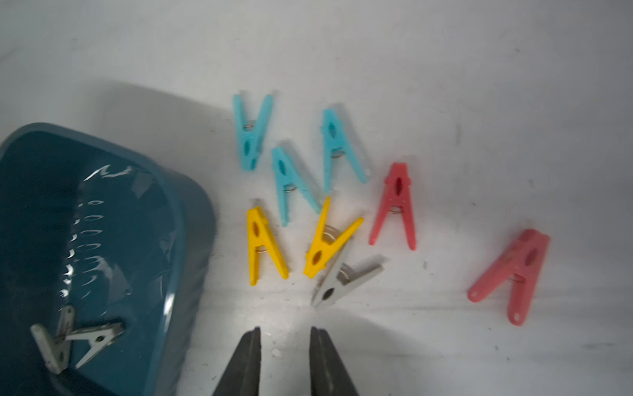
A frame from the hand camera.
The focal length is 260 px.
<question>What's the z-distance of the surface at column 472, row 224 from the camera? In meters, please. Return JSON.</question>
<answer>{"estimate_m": 0.185}</answer>
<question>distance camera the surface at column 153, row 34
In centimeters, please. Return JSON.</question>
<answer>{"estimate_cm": 20.8}</answer>
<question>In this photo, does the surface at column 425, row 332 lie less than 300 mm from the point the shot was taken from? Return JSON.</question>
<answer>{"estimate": true}</answer>
